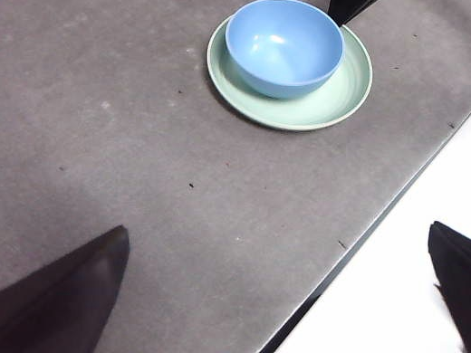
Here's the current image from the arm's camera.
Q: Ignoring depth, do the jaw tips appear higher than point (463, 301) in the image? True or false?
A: True.
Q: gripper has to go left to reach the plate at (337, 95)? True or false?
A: False.
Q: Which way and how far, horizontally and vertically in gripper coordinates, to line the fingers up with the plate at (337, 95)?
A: Right 6.9 centimetres / down 5.8 centimetres.
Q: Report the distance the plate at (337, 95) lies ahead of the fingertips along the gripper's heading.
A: ~38.3 centimetres.
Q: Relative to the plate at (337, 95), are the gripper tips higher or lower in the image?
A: Lower.
